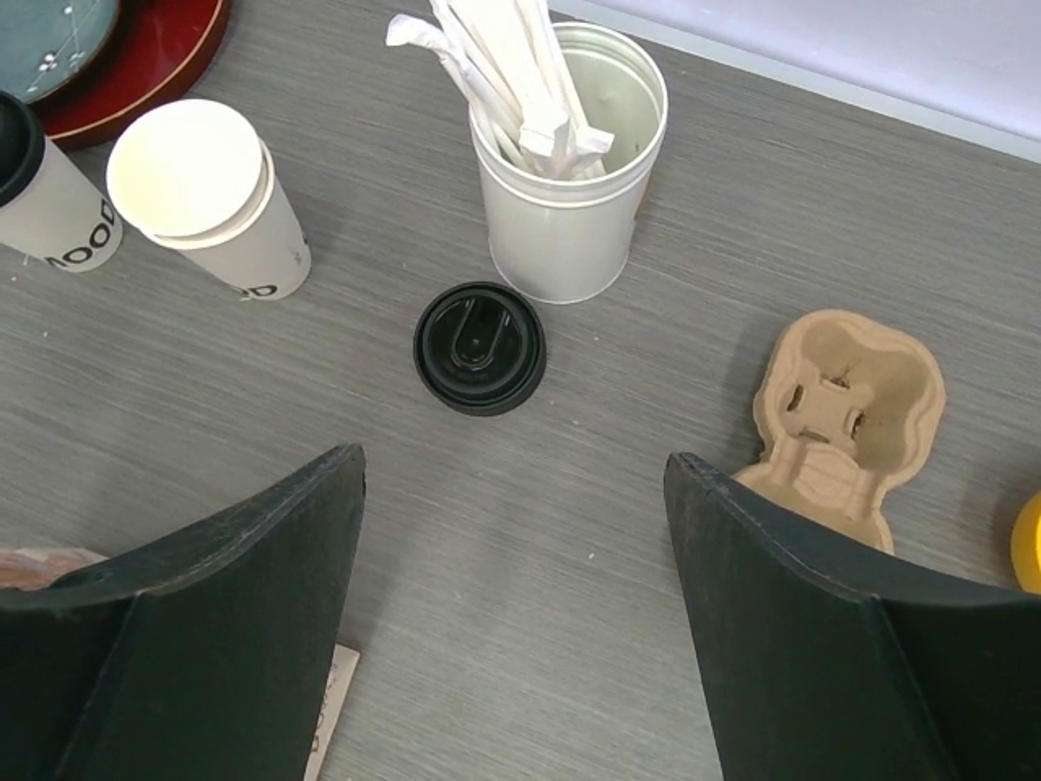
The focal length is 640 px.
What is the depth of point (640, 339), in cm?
46.2
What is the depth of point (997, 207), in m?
0.486
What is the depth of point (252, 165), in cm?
36.0
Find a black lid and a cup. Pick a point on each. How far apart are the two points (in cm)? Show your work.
Black lid: pixel (479, 334), depth ≈ 41.8 cm
Cup: pixel (56, 218), depth ≈ 42.2 cm
Gap in the image plane ≈ 29.4 cm
Depth gap = 42.2 - 41.8 = 0.4 cm
Distance = sqrt(gap in the image plane^2 + depth gap^2) = sqrt(29.4^2 + 0.4^2) = 29.4 cm
